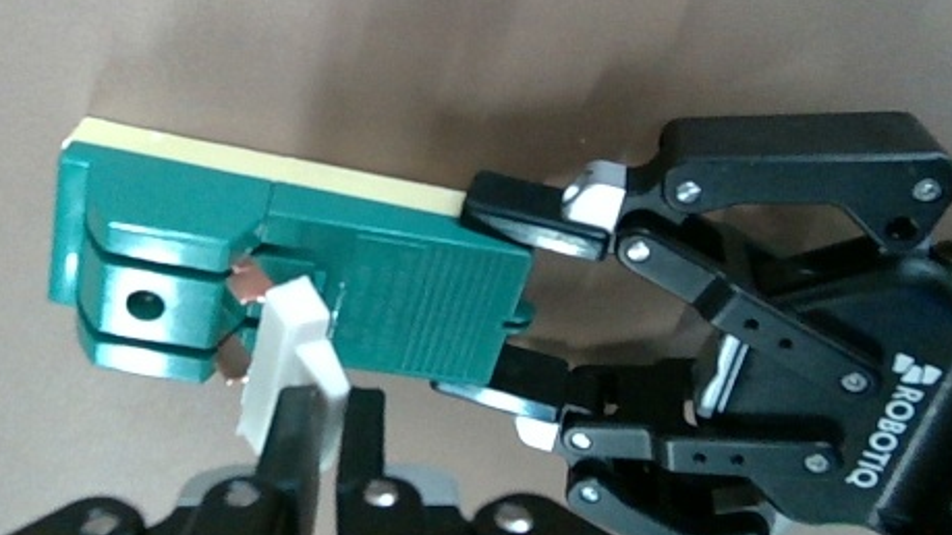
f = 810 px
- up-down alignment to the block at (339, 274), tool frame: up by 2.6cm
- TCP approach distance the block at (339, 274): 3.5cm
